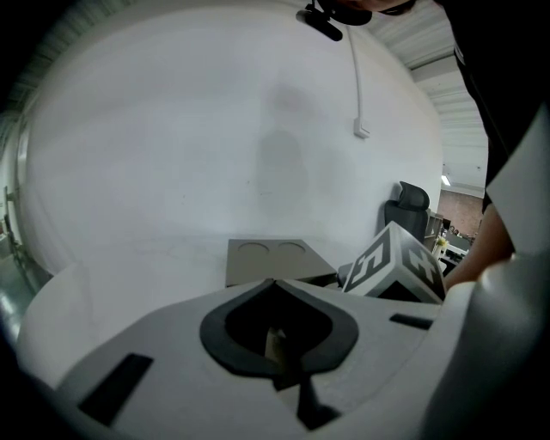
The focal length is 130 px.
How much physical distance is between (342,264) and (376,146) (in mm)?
714

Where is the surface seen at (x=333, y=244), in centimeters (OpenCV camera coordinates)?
(26.2, 12.2, 54.9)

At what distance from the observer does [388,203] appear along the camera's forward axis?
0.65 m

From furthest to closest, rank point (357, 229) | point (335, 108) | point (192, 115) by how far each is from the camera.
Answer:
point (357, 229)
point (335, 108)
point (192, 115)

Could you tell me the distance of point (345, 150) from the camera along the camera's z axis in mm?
545

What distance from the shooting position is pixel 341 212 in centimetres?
62.2

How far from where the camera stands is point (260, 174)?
0.48m

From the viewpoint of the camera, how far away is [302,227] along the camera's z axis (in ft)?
1.92

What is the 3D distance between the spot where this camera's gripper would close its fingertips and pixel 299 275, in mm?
152

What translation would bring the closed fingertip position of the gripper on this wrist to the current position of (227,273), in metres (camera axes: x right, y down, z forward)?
(-0.097, 0.051, 0.112)

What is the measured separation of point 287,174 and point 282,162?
0.173 ft

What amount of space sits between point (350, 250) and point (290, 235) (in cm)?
27.1

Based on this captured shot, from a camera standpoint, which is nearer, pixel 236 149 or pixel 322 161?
pixel 236 149

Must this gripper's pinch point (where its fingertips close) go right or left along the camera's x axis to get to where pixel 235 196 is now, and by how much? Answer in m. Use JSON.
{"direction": "left", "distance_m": 0.162}

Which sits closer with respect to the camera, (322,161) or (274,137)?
(274,137)

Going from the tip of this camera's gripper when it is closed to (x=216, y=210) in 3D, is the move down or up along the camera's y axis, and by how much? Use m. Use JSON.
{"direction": "up", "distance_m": 0.079}

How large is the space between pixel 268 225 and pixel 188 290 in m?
0.38

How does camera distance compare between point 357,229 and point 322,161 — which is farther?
point 357,229

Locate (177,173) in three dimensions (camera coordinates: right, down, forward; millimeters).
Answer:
(-367, -167, 405)

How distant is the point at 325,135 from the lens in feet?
1.66

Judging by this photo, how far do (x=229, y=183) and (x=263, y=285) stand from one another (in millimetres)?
443

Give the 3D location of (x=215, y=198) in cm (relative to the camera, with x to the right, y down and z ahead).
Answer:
(-22.8, -7.1, 46.4)

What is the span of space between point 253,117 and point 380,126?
2.494ft

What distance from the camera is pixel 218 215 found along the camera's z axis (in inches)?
18.96

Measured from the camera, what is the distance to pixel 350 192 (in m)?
0.61

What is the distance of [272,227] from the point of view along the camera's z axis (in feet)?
1.80

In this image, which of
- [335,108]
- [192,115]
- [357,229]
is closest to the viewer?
[192,115]
